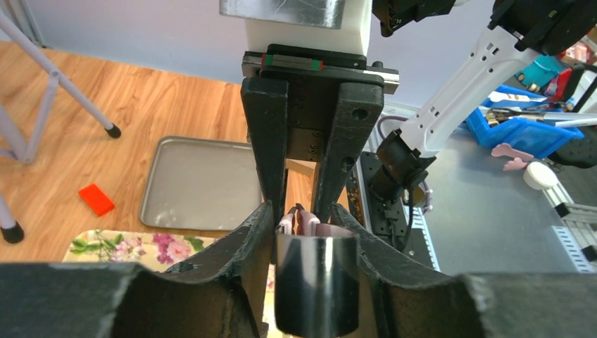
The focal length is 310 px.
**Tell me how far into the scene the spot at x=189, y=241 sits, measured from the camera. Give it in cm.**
44.4 centimetres

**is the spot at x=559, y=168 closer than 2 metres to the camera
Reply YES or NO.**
YES

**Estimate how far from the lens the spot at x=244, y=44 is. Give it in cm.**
68.9 centimetres

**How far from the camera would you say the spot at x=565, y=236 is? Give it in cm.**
67.3 centimetres

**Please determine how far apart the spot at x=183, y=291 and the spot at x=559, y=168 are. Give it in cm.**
109.3 centimetres

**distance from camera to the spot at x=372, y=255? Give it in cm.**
8.5 centimetres

